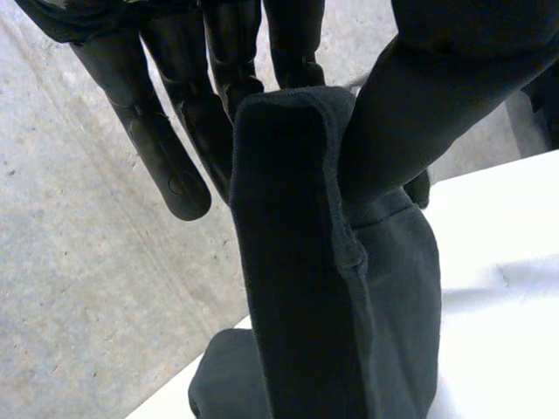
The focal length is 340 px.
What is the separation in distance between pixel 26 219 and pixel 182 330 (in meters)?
0.358

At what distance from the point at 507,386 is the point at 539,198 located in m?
0.368

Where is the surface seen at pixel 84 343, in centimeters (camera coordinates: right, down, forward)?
(-36.0, 24.1, 62.4)

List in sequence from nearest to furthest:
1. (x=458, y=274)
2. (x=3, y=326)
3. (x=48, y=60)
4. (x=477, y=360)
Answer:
(x=477, y=360) < (x=458, y=274) < (x=3, y=326) < (x=48, y=60)

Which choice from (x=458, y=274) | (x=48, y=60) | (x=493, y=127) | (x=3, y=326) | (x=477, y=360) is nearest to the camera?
(x=477, y=360)

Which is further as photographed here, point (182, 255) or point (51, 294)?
point (182, 255)

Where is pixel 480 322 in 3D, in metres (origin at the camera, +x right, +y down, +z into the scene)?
(0.213, 0.117, 0.361)

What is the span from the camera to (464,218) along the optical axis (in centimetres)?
61.0

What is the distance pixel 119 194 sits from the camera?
0.694m

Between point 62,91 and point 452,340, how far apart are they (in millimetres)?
784

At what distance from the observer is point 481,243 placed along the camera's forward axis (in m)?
0.506

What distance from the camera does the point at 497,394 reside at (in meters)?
0.279

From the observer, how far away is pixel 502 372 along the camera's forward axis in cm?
29.5

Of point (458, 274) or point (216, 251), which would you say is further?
point (216, 251)

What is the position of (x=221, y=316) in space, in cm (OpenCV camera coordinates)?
(-13.0, 23.0, 75.5)

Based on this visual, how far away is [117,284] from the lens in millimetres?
666

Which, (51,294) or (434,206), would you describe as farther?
(434,206)

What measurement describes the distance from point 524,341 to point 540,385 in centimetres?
5.0

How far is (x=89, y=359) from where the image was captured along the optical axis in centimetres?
62.5

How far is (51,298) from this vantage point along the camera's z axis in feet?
2.006

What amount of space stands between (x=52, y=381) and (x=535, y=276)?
29.55 inches

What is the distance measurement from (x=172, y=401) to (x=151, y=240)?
0.306 meters

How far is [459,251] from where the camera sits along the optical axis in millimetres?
517
